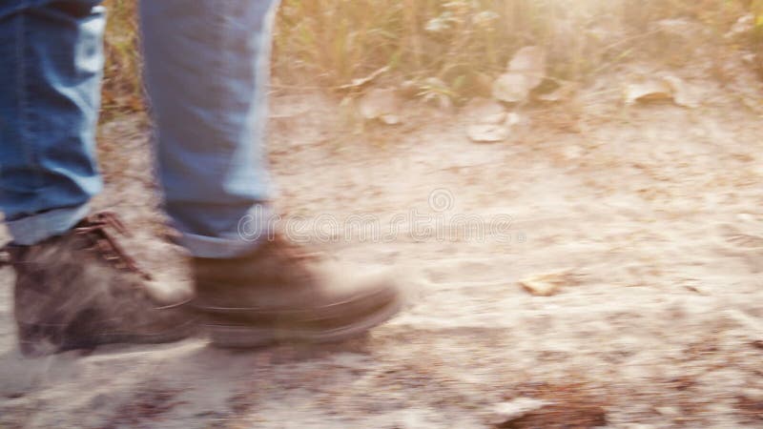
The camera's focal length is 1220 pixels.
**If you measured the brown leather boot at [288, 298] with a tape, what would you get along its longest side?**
0.29 m, roughly.

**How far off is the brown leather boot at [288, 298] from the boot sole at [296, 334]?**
~0.06 m

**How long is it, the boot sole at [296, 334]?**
It measures roughly 0.28 m.

